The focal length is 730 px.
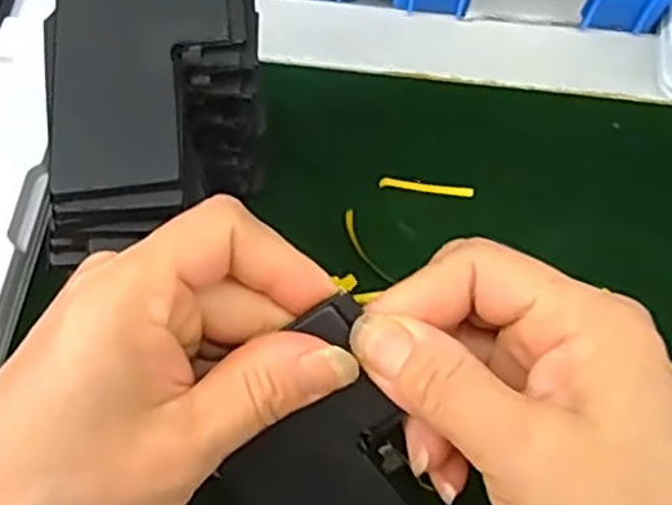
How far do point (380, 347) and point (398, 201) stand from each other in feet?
0.396

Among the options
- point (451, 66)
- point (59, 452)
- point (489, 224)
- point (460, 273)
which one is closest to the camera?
point (59, 452)

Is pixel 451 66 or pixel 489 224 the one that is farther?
pixel 451 66

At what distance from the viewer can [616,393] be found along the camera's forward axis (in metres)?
0.180

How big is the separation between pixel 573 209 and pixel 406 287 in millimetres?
129

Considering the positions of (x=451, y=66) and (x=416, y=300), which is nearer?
(x=416, y=300)

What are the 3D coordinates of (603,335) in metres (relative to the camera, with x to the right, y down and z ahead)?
(0.064, 0.019, 0.188)

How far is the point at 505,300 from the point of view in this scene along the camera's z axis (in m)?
0.202

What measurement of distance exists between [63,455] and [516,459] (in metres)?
0.107

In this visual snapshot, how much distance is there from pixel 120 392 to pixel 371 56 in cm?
21.7

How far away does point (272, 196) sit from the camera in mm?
304

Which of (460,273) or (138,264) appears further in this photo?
(460,273)

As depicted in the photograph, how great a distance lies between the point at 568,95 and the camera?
34.0 cm

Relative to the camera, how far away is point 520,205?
1.024ft

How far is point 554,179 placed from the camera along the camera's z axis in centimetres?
31.7

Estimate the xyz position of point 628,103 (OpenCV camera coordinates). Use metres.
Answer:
(0.131, -0.068, 0.338)

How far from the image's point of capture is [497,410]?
179 mm

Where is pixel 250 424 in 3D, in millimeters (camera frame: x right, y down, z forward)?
(-23, 45, 196)

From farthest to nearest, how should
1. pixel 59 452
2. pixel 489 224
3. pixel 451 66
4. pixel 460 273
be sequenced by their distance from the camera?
pixel 451 66 → pixel 489 224 → pixel 460 273 → pixel 59 452

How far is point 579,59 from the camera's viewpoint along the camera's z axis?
346 millimetres

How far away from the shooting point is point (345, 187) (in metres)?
0.312

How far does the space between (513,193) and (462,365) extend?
0.140 metres
